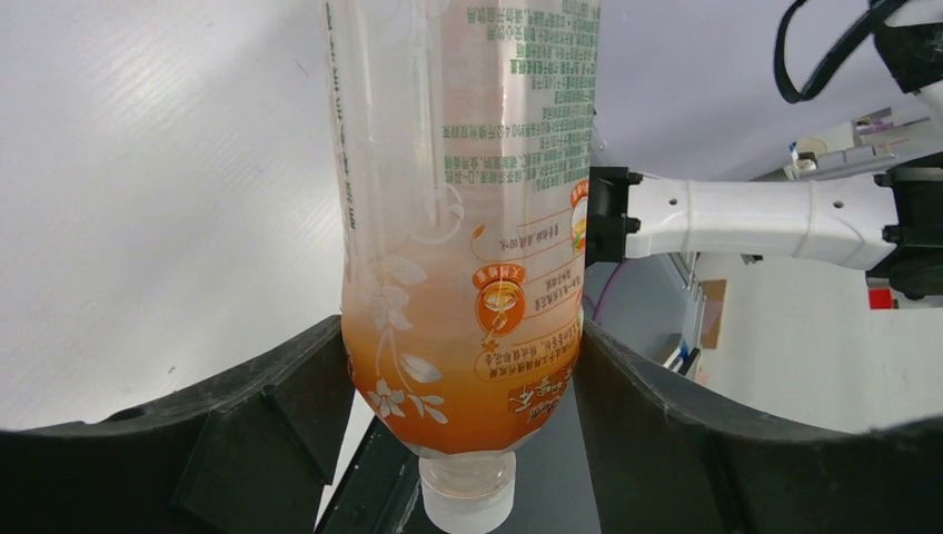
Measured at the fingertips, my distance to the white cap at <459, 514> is 2.1 inches.
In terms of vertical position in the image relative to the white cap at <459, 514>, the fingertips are further up.
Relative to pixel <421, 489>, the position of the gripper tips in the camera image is higher.
